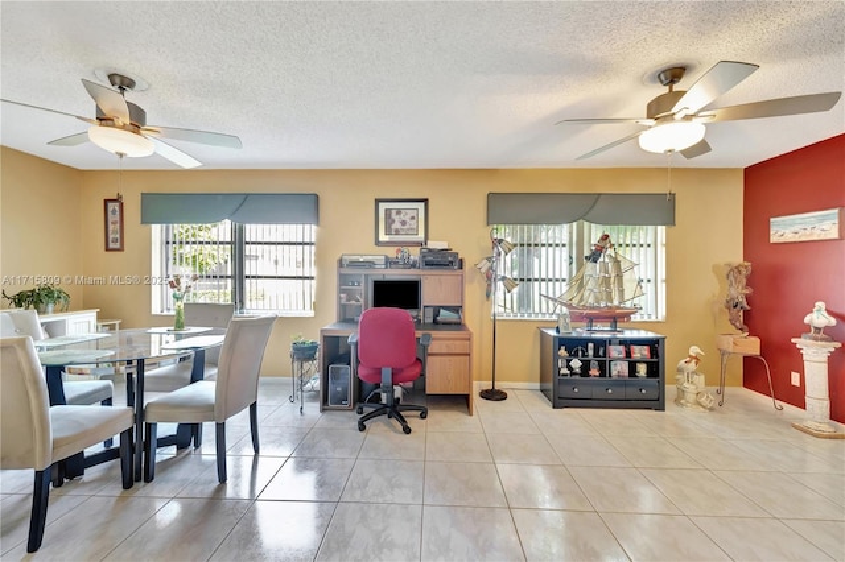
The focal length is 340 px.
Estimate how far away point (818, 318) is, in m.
2.777
